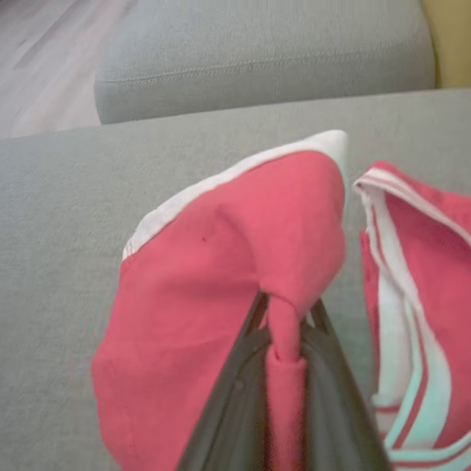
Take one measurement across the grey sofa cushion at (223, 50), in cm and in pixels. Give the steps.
Physical size: about 52.2 cm
Edge pixels: (100, 64), (427, 28)
Apparent size = sqrt((427 - 100)^2 + (64 - 28)^2) = 329 px
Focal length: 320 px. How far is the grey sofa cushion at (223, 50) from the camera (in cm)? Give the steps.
Depth = focal length * physical size / apparent size = 320 * 52.2 / 329 = 50.8 cm
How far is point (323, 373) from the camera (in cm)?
6.5
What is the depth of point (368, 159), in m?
0.269
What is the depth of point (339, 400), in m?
0.059
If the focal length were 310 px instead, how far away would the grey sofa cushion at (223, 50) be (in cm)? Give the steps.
Depth = focal length * physical size / apparent size = 310 * 52.2 / 329 = 49.2 cm
